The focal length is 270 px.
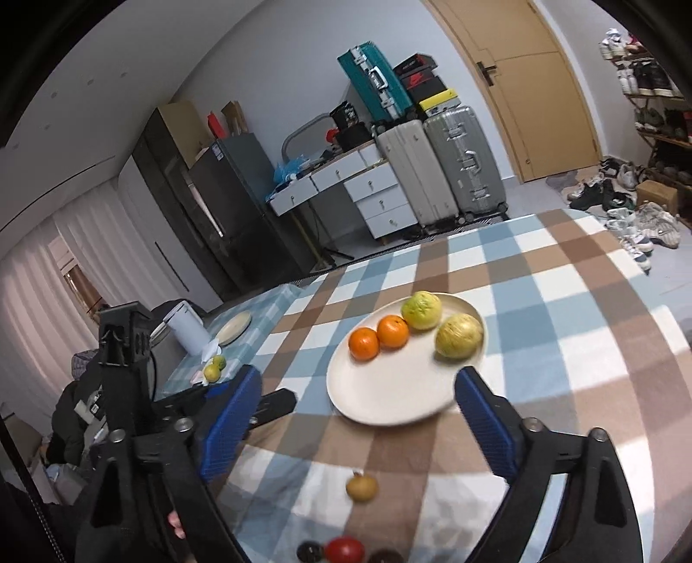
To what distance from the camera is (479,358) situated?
23.8 cm

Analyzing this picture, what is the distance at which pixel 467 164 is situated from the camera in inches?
56.64

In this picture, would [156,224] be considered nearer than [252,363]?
No

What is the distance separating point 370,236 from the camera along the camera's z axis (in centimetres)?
235.9

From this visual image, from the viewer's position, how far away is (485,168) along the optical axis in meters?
1.43

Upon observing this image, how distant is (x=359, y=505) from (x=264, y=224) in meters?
2.22

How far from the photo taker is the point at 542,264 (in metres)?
0.32

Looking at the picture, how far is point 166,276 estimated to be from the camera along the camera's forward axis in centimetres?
297.6

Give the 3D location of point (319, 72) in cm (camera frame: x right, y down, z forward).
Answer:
(-33.4, -197.5, 165.9)

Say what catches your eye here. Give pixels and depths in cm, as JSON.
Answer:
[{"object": "white kettle", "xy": [186, 327], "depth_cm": 101.1}, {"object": "small plate", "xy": [234, 321], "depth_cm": 103.1}, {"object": "brown fruit", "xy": [361, 486], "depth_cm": 18.6}, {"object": "side table", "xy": [242, 347], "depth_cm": 83.4}]

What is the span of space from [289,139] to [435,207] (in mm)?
1469

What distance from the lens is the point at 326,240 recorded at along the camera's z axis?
2.56 m

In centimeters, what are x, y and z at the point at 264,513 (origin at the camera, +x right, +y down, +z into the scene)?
(-10.5, 23.7, 21.0)

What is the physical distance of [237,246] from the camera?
7.765 feet

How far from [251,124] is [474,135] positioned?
207.4 centimetres

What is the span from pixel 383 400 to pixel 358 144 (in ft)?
5.92

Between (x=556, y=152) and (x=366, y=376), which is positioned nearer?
(x=366, y=376)

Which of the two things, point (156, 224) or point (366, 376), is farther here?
point (156, 224)
